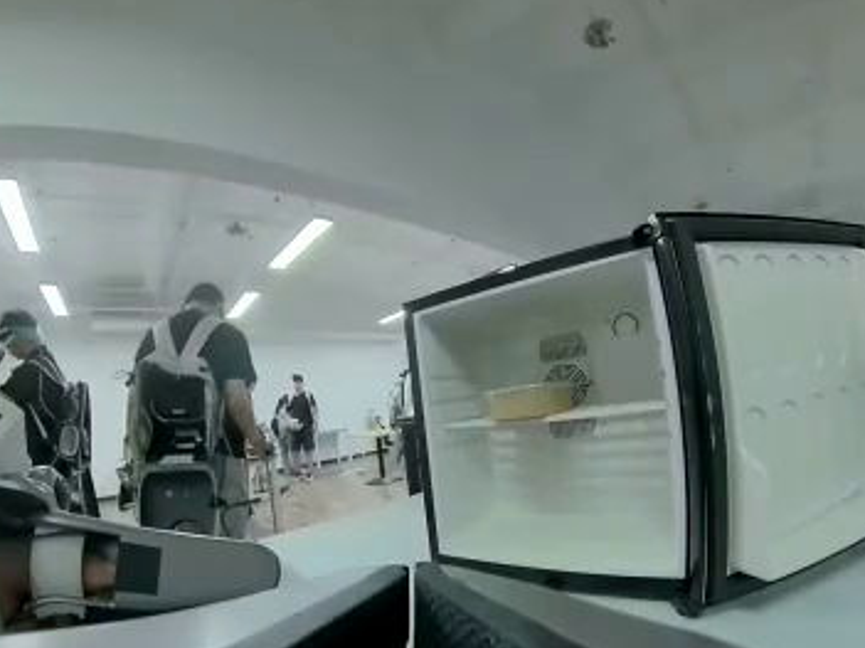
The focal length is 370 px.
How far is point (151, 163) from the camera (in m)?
1.212
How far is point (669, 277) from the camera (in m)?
0.371
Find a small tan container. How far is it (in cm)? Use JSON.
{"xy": [533, 400], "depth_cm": 53.9}
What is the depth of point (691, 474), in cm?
36.2
